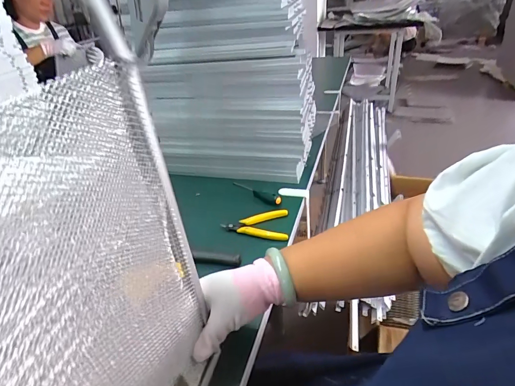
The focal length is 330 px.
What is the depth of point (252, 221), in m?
0.605
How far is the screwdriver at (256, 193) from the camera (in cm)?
69.8
